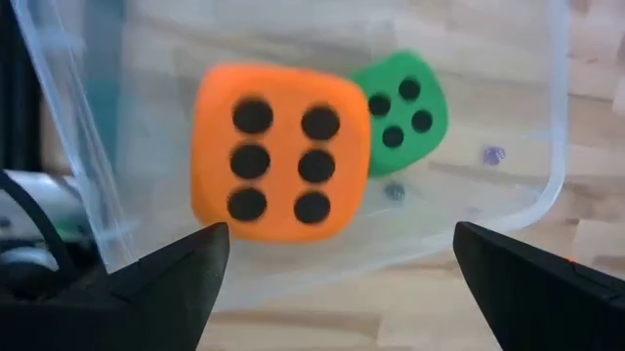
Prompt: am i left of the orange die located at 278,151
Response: no

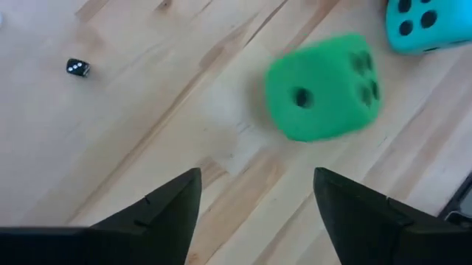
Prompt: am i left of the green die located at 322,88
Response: yes

